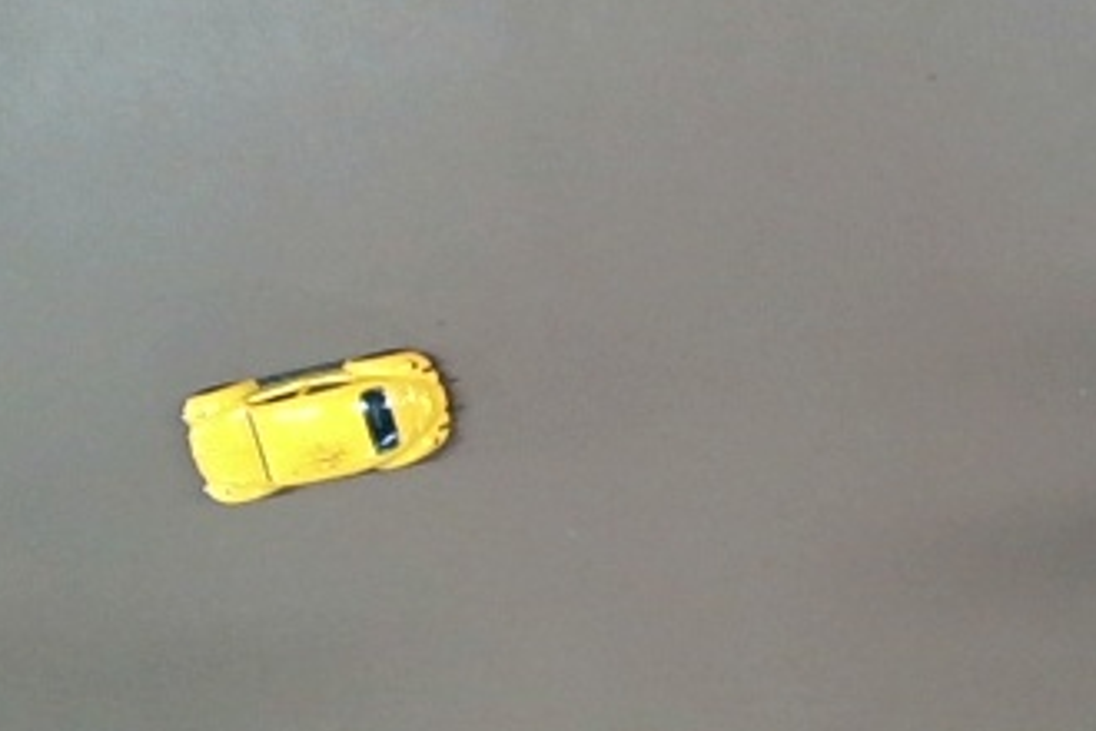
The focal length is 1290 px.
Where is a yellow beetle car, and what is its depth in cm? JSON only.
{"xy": [320, 423], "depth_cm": 50.2}
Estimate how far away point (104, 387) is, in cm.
53.6
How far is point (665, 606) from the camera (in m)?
0.55
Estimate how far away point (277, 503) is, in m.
0.55
